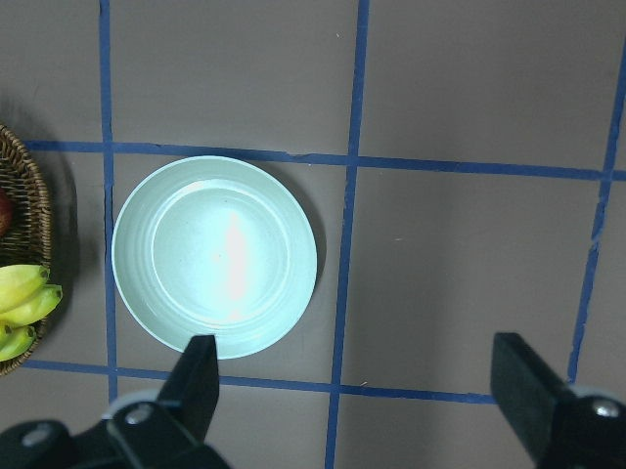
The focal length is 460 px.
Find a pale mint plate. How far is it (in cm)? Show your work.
Pixel: (215, 255)
Endpoints: (116, 236), (316, 278)
Span in pixels = √((316 - 116)² + (278 - 236)²) = 204 px
True span ≈ 19.4 cm
Distance = focal length × true span / span in pixels = 460 × 19.4 / 204 = 43.7 cm
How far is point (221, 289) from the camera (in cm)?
45.7
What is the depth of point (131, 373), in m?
0.487
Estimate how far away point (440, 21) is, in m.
0.408
